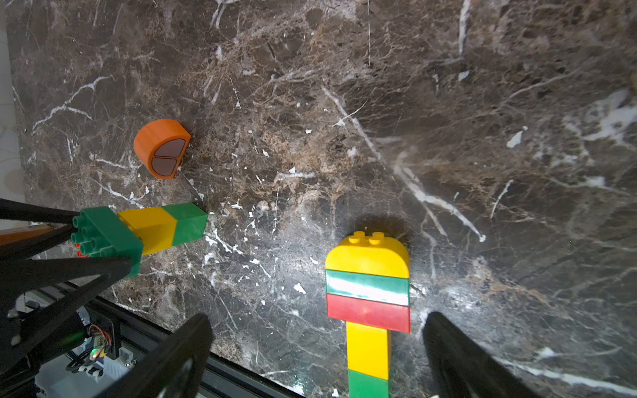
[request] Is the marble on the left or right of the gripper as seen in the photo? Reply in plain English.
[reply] Right for the marble.
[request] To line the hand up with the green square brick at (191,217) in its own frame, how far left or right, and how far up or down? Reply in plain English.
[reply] Go 5.7 inches to the left and 1.7 inches down.
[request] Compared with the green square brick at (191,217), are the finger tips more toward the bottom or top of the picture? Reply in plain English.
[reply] The finger tips are closer to the bottom edge than the green square brick at (191,217).
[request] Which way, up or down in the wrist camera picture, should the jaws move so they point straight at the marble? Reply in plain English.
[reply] In the picture, up.
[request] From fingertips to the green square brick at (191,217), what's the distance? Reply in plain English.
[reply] My estimate: 8.5 inches.
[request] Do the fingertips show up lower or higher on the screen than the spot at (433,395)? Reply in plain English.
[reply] In the picture, the fingertips appear higher than the spot at (433,395).
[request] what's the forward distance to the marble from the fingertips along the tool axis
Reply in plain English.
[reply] Estimated 4.4 inches.
